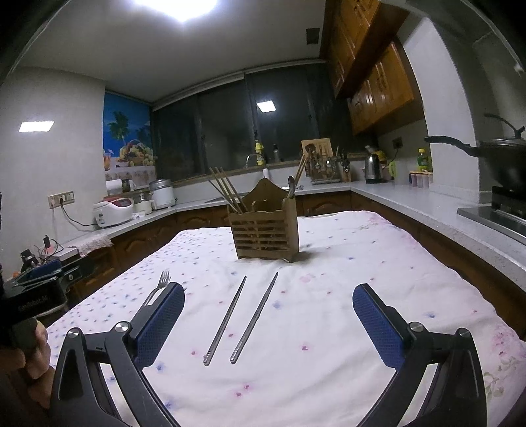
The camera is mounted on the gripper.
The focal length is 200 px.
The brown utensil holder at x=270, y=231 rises 154 millimeters from the table.
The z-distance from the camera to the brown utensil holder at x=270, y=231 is 445 millimeters.
